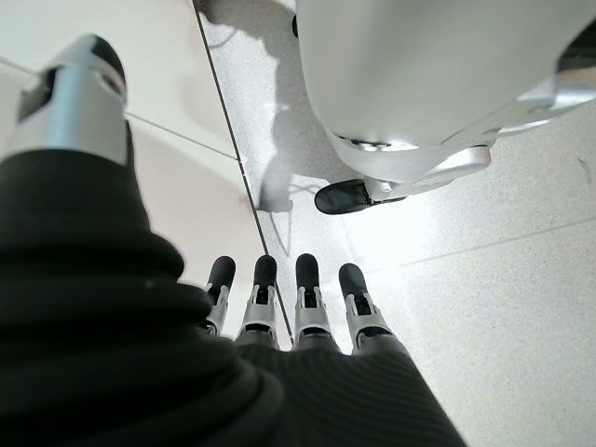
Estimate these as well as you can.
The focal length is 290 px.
measured depth of the spot at [550, 322] (millimetres):
546
measured depth of the spot at [426, 352] (millimetres):
566
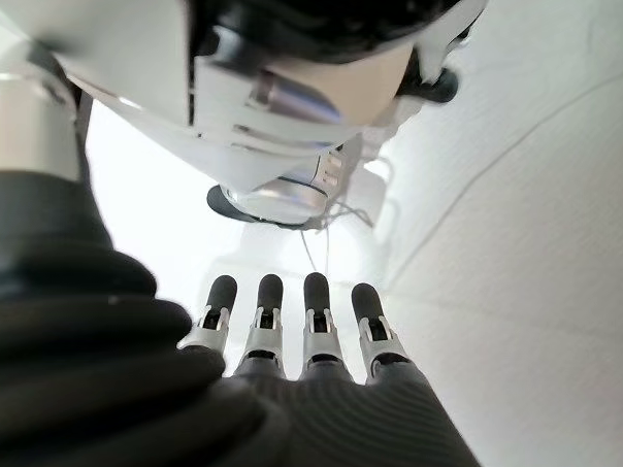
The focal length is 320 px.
measured depth of the spot at [553, 225] (millimetres):
606
measured depth of the spot at [212, 264] (millimetres):
584
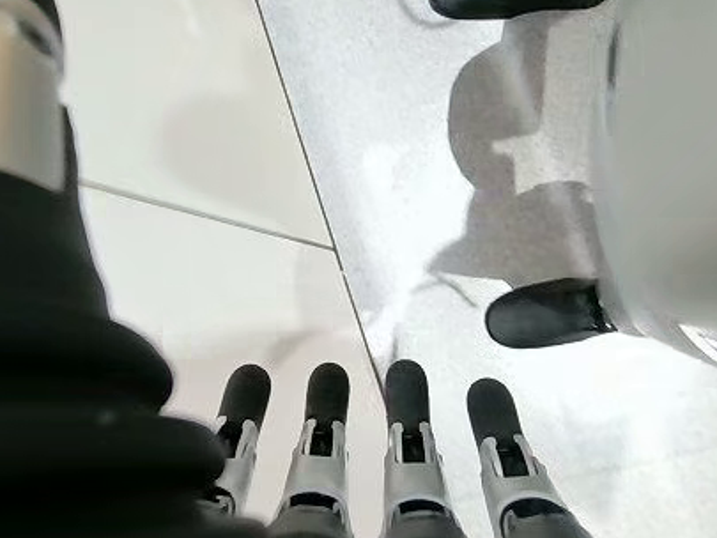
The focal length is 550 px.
measured depth of the spot at [547, 349] (millimetres):
566
measured depth of the spot at [694, 383] (millimetres):
541
